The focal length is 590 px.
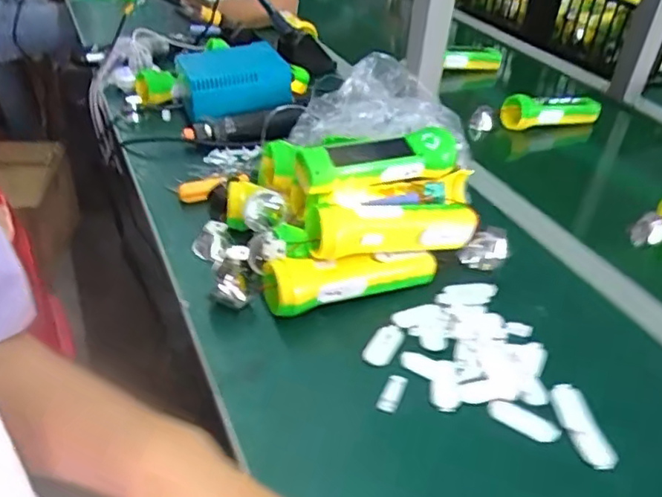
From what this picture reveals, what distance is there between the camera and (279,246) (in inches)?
21.67

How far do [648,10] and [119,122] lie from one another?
98.1 cm

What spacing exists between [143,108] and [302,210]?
15.61 inches

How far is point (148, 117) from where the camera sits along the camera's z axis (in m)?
0.87

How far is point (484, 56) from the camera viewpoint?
118.9cm

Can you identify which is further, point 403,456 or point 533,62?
point 533,62

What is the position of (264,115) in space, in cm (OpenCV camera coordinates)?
(-9.3, -18.7, 83.1)

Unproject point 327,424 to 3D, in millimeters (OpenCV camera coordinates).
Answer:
(-3, 140, 470)

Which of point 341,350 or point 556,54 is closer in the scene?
point 341,350

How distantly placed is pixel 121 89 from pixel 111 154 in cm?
12.6

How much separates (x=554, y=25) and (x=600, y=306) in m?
1.06

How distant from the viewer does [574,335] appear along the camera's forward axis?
1.806 feet

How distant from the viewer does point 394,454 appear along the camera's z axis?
0.46 meters

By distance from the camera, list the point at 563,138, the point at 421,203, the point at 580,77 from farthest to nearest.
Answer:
1. the point at 580,77
2. the point at 563,138
3. the point at 421,203

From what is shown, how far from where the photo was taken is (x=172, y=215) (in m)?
0.71

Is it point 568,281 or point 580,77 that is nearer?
point 568,281

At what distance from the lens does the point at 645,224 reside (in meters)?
0.74

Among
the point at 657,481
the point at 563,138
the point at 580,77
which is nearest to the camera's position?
the point at 657,481

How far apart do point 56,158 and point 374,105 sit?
1.33 metres

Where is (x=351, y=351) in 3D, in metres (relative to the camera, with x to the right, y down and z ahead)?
(0.018, 0.091, 0.522)

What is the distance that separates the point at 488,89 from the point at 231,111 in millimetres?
630

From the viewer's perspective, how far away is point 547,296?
0.60m

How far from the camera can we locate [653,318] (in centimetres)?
58.0
